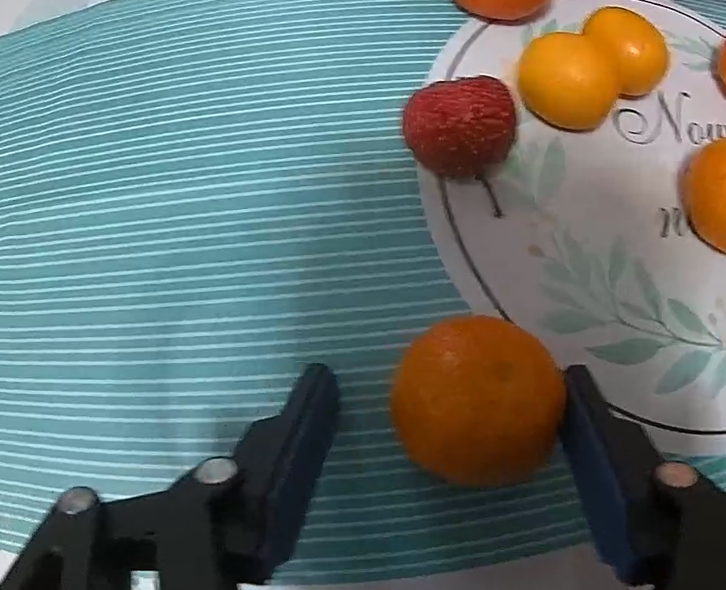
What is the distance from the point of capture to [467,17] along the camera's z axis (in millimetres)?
173

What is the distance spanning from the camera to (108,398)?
133 millimetres

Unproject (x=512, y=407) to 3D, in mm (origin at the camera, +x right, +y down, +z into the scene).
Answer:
(29, 23, 94)

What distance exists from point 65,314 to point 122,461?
5.1 centimetres

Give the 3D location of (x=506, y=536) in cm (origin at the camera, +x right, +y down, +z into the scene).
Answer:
(3.5, 6.5, 11.8)

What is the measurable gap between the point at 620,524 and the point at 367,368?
0.080 meters

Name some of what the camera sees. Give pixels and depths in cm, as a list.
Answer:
- dimpled mandarin (478,399): 9.5 cm

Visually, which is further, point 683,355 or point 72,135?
point 72,135

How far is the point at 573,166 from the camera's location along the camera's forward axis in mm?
151

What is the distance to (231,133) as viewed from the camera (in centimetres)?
15.9

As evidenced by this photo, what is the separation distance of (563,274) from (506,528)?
0.075 meters

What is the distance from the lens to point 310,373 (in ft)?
0.370

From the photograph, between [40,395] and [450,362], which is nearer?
[450,362]

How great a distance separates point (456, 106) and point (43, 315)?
0.145 metres

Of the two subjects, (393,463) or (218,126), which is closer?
(393,463)

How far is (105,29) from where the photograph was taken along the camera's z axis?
0.595ft

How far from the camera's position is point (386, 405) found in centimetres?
13.1

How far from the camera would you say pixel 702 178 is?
0.413 feet
